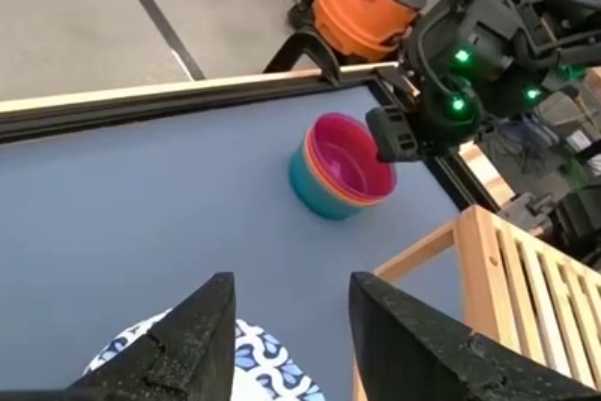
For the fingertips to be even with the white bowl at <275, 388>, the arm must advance 205 mm.
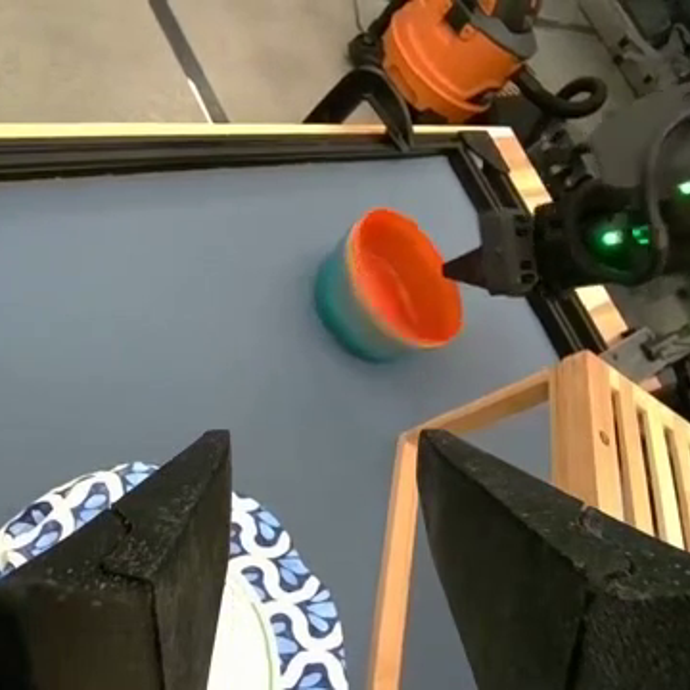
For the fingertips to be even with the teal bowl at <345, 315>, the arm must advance 375 mm.
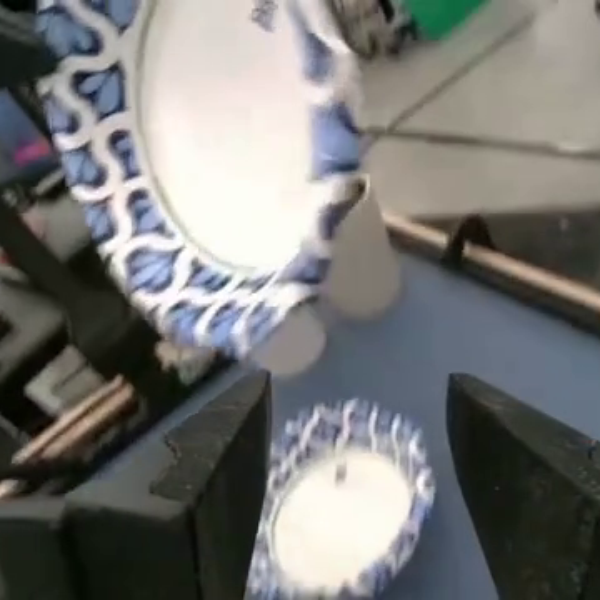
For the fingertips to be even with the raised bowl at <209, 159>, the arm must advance 159 mm.
